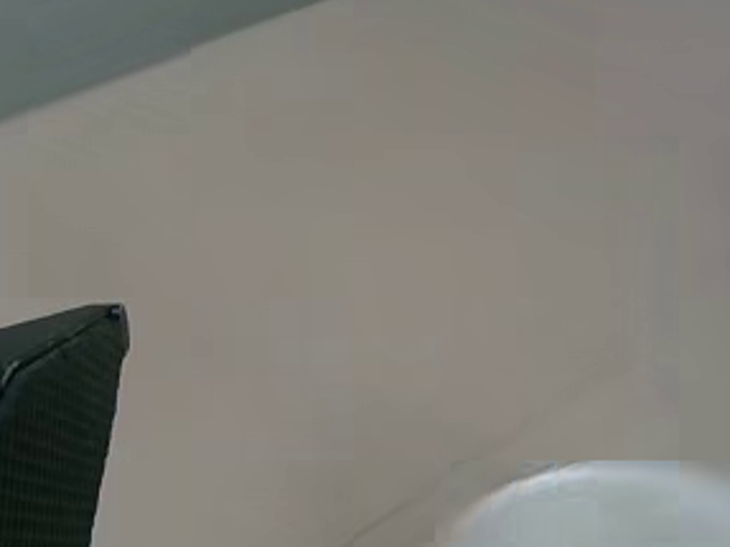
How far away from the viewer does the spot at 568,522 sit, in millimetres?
about 209 mm
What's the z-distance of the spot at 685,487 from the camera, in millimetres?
about 208 mm
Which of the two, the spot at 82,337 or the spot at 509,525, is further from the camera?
the spot at 509,525
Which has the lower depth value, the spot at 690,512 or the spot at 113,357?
the spot at 113,357
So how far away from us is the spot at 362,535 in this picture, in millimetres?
about 314 mm
